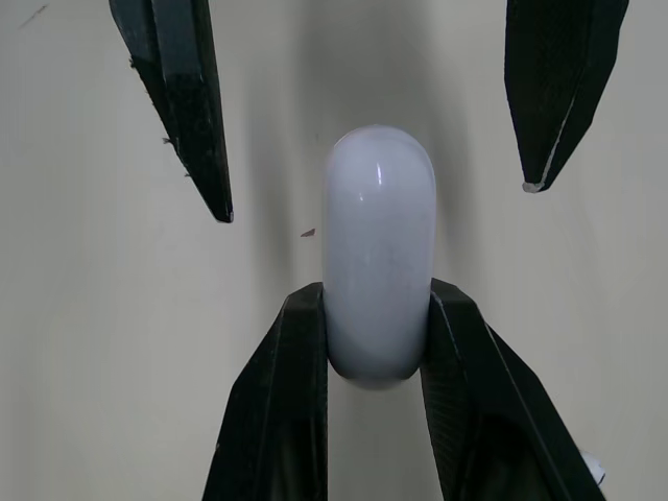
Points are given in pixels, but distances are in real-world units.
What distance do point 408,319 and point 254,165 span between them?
13.3 centimetres

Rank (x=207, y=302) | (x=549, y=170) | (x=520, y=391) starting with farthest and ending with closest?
(x=207, y=302), (x=549, y=170), (x=520, y=391)

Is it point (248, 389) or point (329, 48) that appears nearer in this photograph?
point (248, 389)

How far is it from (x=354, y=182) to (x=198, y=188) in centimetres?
3.4

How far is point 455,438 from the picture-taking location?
0.217 feet

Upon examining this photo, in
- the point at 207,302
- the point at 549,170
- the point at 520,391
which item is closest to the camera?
the point at 520,391

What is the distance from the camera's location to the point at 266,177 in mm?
187

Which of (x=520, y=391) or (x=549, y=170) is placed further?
(x=549, y=170)

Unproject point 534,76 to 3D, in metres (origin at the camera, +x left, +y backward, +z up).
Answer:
(-0.043, -0.087, 0.038)

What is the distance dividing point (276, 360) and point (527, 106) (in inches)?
3.03

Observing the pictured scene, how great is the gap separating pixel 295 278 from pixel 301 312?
4.28 inches

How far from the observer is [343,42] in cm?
19.7

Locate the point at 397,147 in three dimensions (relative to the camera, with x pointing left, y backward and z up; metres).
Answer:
(-0.011, -0.075, 0.019)

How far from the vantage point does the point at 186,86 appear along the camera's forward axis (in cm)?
7.4

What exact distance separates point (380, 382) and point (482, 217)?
0.444 feet

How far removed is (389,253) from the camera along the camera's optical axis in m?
0.07

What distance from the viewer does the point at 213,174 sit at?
8.3 cm

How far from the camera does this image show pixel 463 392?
0.208 ft

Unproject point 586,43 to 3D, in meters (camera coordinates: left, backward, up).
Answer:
(-0.048, -0.078, 0.041)

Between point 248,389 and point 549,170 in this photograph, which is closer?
point 248,389

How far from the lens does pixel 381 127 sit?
0.262ft

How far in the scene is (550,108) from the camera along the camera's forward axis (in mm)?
86

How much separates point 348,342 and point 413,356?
13 mm
